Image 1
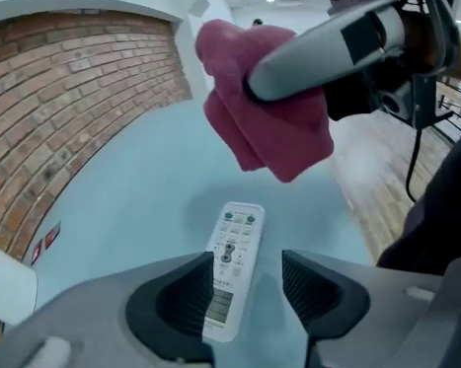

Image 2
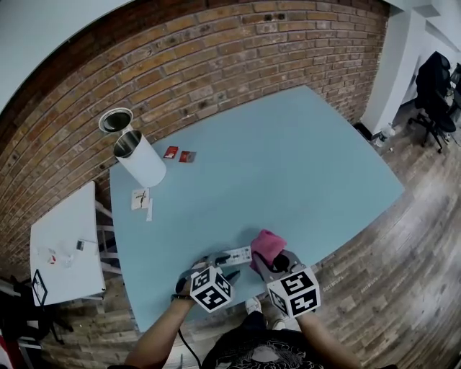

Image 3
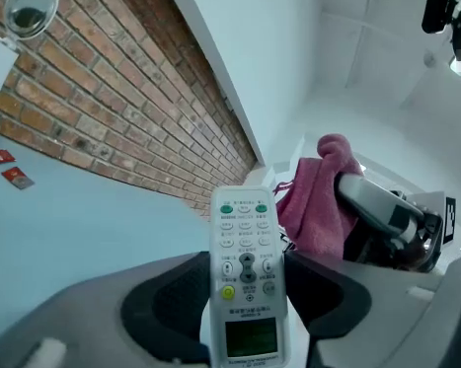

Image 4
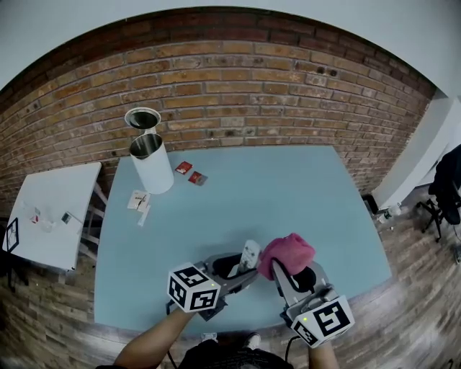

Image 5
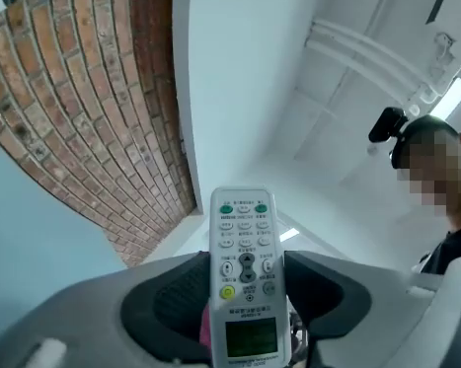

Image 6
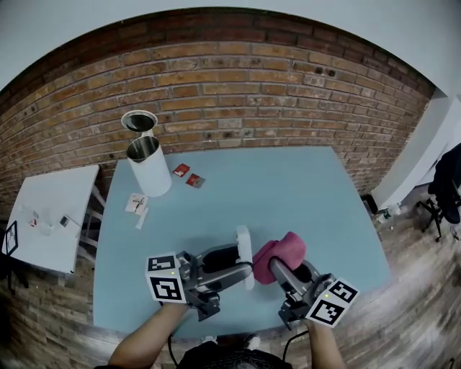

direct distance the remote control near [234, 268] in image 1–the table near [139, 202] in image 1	20 centimeters.
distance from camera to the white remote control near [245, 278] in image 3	8 centimeters.
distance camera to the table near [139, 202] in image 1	24 centimeters.
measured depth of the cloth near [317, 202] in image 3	10 centimeters.
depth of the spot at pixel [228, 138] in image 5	110 centimeters.
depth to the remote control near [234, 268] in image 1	12 centimeters.
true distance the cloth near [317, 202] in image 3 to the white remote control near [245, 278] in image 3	7 centimeters.
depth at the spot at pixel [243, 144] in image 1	11 centimeters.
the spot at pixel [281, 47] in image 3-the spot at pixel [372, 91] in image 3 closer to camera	The spot at pixel [281, 47] in image 3.
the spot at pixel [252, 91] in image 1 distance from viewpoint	9 centimeters.
